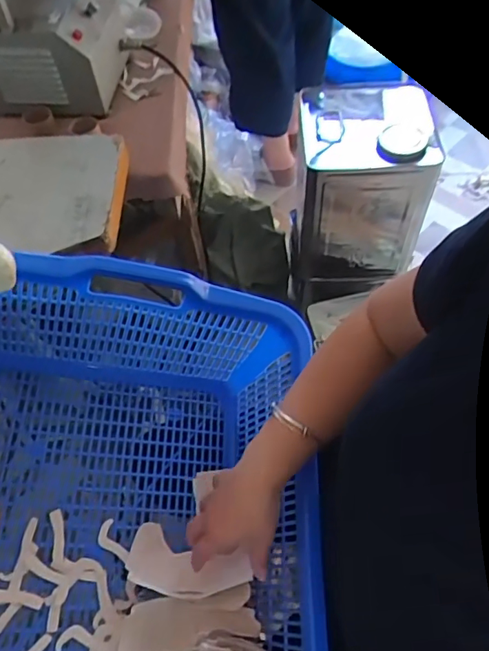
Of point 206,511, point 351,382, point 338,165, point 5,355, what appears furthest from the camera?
point 338,165

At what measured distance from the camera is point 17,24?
0.657 meters

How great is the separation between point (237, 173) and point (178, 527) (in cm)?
110.9

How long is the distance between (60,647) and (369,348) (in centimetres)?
42.1

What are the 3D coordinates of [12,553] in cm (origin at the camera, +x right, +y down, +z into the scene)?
(-23.9, 23.5, 52.3)

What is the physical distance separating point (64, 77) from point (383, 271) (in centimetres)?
66.7

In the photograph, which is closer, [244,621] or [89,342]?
[244,621]

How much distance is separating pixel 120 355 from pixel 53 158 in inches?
10.09

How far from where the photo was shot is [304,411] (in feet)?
1.516

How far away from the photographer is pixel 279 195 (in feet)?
5.097

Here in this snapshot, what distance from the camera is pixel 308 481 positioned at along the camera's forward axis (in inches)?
20.59

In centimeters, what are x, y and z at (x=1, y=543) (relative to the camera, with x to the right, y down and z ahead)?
(-24.9, 22.5, 52.3)

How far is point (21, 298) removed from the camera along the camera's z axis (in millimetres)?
544

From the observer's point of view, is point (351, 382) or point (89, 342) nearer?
point (351, 382)

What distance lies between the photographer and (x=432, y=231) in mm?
1408

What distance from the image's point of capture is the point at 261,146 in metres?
1.545

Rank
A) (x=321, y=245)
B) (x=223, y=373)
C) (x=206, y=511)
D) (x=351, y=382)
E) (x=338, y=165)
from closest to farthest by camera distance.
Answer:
1. (x=351, y=382)
2. (x=206, y=511)
3. (x=223, y=373)
4. (x=338, y=165)
5. (x=321, y=245)

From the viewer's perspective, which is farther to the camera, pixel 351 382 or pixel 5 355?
pixel 5 355

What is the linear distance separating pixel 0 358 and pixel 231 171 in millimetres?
1002

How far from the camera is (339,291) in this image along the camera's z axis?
1047mm

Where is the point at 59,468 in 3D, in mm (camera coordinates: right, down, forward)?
(-210, 163, 579)

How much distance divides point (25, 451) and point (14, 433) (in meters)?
0.023

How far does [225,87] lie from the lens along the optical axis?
1756mm
